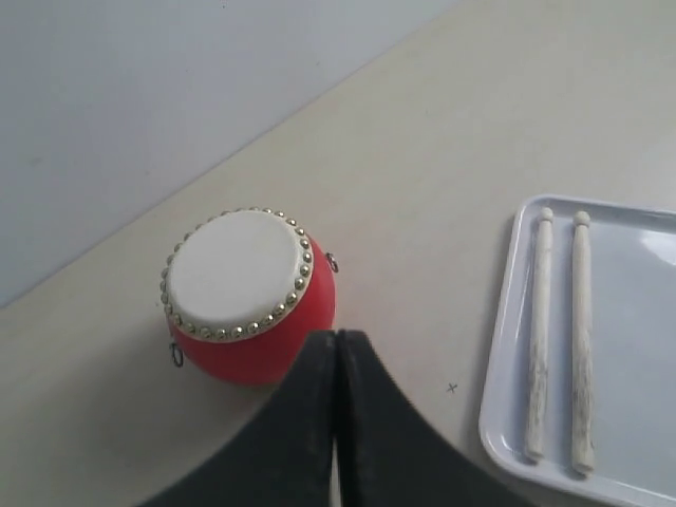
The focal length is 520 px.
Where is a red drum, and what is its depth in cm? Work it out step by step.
Position in the image: (247, 285)
Opposite edges: (186, 355), (305, 232)
Apparent size = sqrt((305 - 186)^2 + (355 - 232)^2) = 171 px
Real size: about 13.5 cm
Distance = focal length * real size / apparent size = 520 * 13.5 / 171 = 41.1 cm
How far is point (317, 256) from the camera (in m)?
0.43
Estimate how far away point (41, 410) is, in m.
0.49
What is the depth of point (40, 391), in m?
0.50
